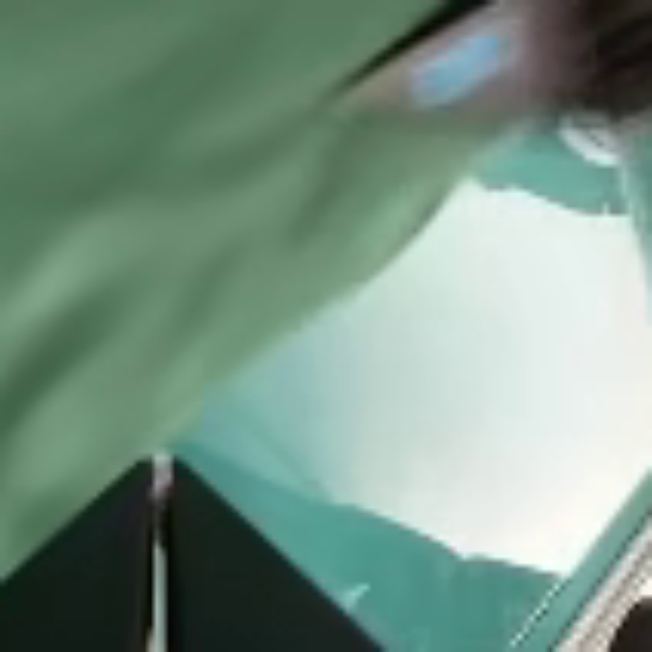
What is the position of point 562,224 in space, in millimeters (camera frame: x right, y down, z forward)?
(112, -49, 723)

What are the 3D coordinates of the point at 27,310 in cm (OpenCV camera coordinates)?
(-8.3, -0.4, 41.0)

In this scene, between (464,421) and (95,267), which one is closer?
(95,267)

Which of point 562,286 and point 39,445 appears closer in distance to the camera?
point 39,445

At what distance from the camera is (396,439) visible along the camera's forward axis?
0.62m

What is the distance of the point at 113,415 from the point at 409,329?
0.680 ft

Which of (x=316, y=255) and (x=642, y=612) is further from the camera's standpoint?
(x=642, y=612)

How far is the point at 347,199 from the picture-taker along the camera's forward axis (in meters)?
0.54

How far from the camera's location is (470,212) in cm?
65.5

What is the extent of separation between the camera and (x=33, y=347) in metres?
0.41

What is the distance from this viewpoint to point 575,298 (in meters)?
0.74

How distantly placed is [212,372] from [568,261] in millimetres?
294

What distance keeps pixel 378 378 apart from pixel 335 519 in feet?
0.20

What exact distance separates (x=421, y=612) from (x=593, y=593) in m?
0.17

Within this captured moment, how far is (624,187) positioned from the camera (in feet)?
2.53

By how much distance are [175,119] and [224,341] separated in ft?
0.25

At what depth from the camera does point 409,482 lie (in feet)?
2.08

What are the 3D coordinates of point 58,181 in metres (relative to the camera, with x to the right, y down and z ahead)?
(-0.076, -0.041, 0.415)

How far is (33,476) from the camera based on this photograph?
41.8cm

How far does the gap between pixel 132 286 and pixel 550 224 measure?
1.041 ft

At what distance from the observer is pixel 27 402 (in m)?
0.41
